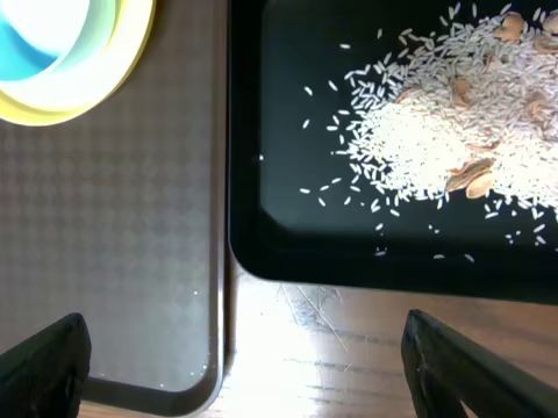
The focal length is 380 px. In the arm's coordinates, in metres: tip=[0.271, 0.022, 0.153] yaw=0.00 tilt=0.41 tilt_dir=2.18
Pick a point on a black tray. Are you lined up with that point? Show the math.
Black tray: at (302, 242)
Where the gripper would land: (298, 237)
Offset right in the image ≈ 0.002 m
Offset up in the image ≈ -0.003 m
Image right, in the arm's axes = (cos(yaw), sin(yaw)) = (cos(0.00), sin(0.00)) = (1.000, 0.000)
Image up, in the arm's axes = (-sin(yaw), cos(yaw)) = (0.000, 1.000)
Move = offset right * image right + offset up * image up = 0.002 * (1.000, 0.000) + (-0.003) * (0.000, 1.000) = (0.002, -0.003) m
Target = tip + move = (0.271, 0.022) + (0.002, -0.003) = (0.273, 0.019) m
Distance to move = sqrt(0.002^2 + (-0.003)^2) = 0.004 m
Lined up (within 0.02 m)? 0.004 < 0.02, so yes
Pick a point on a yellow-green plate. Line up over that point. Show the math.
Yellow-green plate: at (134, 30)
Where the gripper would land: (298, 237)
Offset right in the image ≈ -0.113 m
Offset up in the image ≈ 0.139 m
Image right, in the arm's axes = (cos(yaw), sin(yaw)) = (cos(0.00), sin(0.00)) = (1.000, 0.000)
Image up, in the arm's axes = (-sin(yaw), cos(yaw)) = (0.000, 1.000)
Move = offset right * image right + offset up * image up = -0.113 * (1.000, 0.000) + 0.139 * (0.000, 1.000) = (-0.113, 0.139) m
Target = tip + move = (0.271, 0.022) + (-0.113, 0.139) = (0.158, 0.161) m
Distance to move = sqrt((-0.113)^2 + 0.139^2) = 0.179 m
Lined up before moving (within 0.02 m)? 0.179 >= 0.02, so no
